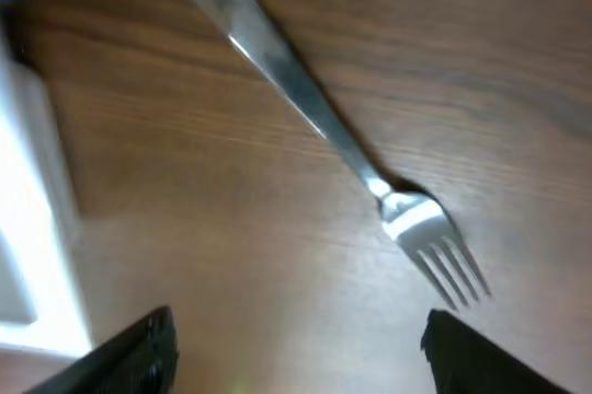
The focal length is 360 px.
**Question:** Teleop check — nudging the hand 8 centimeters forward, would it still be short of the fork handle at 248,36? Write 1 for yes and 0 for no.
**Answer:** 0

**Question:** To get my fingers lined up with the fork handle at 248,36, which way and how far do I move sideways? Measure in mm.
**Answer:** left 18

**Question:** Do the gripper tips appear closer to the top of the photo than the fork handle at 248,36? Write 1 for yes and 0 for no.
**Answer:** 0

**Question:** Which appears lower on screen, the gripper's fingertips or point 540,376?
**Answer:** point 540,376

